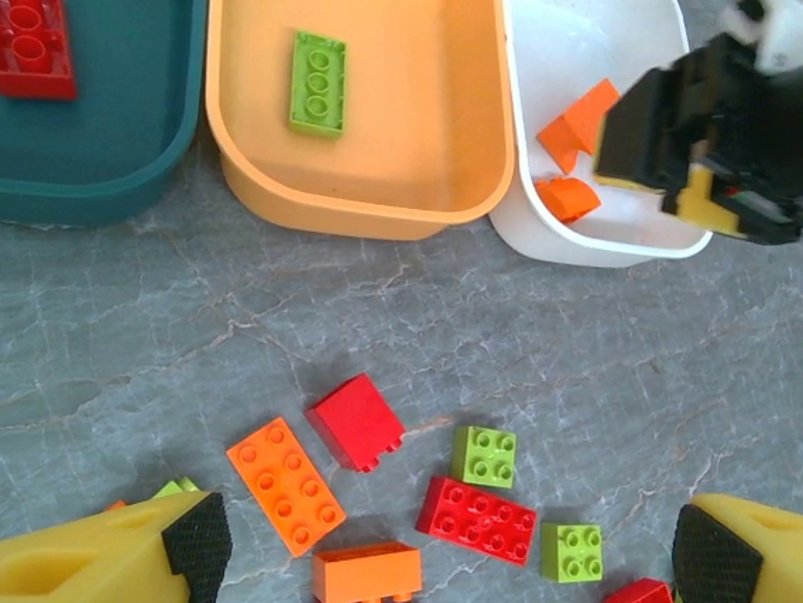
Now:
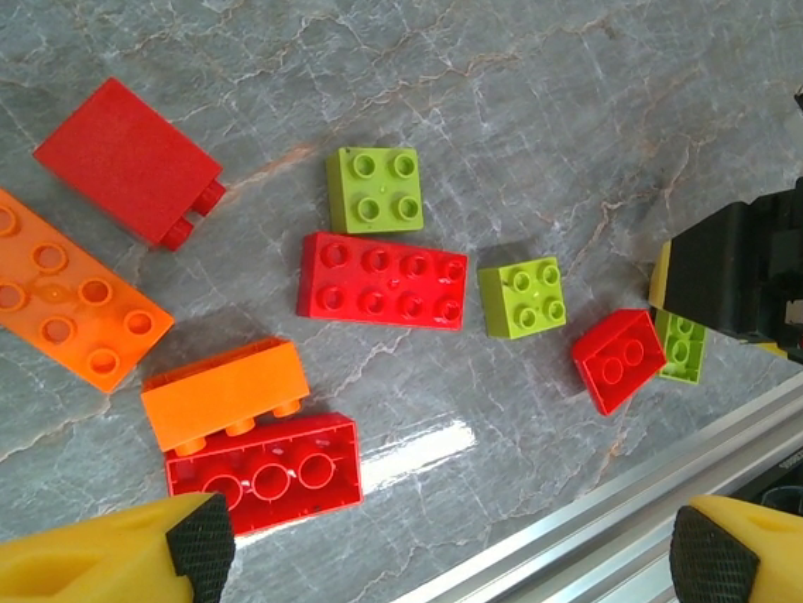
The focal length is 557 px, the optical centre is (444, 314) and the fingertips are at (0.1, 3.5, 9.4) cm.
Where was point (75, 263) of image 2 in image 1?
[304, 468]
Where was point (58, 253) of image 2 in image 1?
[297, 459]
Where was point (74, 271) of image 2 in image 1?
[302, 473]
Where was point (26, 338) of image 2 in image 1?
[264, 509]
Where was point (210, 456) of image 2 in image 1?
out of view
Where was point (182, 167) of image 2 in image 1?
[386, 426]
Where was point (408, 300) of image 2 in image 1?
[493, 536]
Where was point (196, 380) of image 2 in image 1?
[358, 562]
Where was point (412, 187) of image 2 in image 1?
[510, 458]
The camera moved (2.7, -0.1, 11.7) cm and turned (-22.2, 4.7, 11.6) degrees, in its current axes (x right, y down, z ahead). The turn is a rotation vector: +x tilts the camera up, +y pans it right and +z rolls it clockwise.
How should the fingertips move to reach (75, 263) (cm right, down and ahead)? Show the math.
Match in image 1: (304, 468)
Lens distortion: small
Without the rotation = (304, 468) rotated by (22.2, -4.7, -11.6) degrees = (273, 280)
Parallax in x = 273 - 75 = 198 px
Pixels from centre = 273 - 444 = -171 px
Depth = (focal length * move right - pixels from centre * move ahead) / parallax = (557 * 2.7 - (-171) * 11.7) / 198 = (1503.9 - (-2000.7)) / 198 = 3504.6 / 198 = 17.7 cm
Right of the camera: about -11.9 cm
Down from the camera: about -1.7 cm
Offset = (right, down, depth) - fingertips = (-11.9, -1.7, 17.7) - (0.1, 3.5, 9.4) = (-12.0, -5.2, 8.3) cm
Between the fingers? no
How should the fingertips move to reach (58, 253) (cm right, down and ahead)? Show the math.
Match in image 1: (297, 459)
Lens distortion: small
Without the rotation = (297, 459) rotated by (22.2, -4.7, -11.6) degrees = (263, 273)
Parallax in x = 263 - 58 = 205 px
Pixels from centre = 263 - 444 = -181 px
Depth = (focal length * move right - pixels from centre * move ahead) / parallax = (557 * 2.7 - (-181) * 11.7) / 205 = (1503.9 - (-2117.7)) / 205 = 3621.6 / 205 = 17.7 cm
Right of the camera = (x - centre x) * depth / focal length = (58 - 444) * 17.7 / 557 = -12.3 cm
Down from the camera = (y - centre y) * depth / focal length = (253 - 314) * 17.7 / 557 = -1.9 cm
Offset = (right, down, depth) - fingertips = (-12.3, -1.9, 17.7) - (0.1, 3.5, 9.4) = (-12.4, -5.4, 8.3) cm
Between the fingers? no
